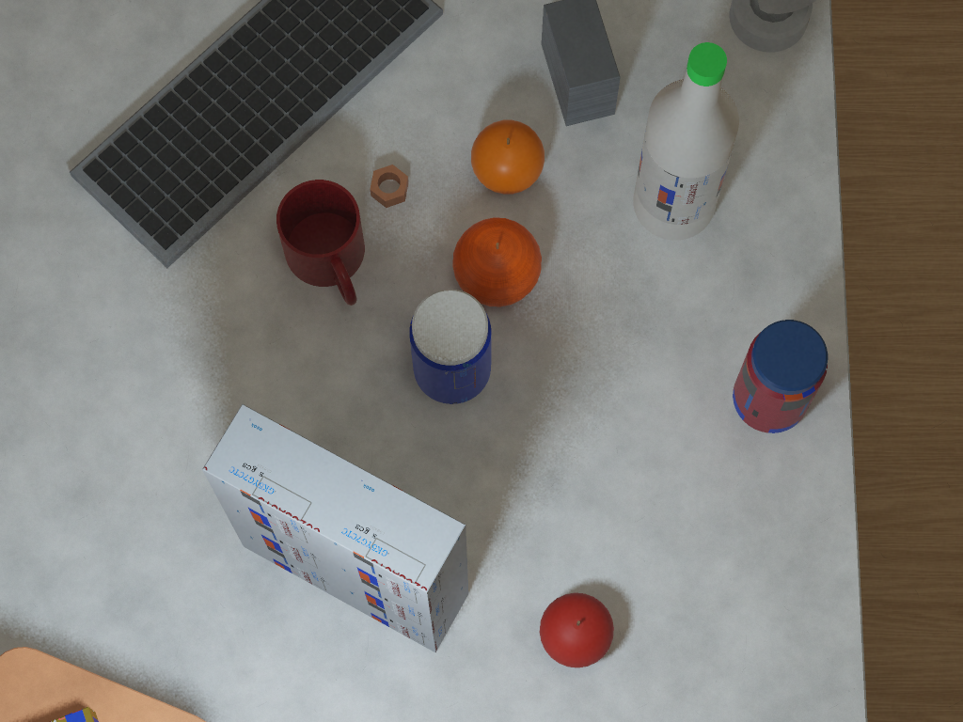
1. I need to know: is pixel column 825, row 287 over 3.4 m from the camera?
nope
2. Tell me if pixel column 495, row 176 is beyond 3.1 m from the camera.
nope
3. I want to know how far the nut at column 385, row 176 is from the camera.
1.90 m from the camera.
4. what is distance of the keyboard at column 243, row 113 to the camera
The camera is 1.91 m from the keyboard at column 243, row 113.
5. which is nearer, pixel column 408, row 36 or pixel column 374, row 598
Pixel column 374, row 598 is in front.
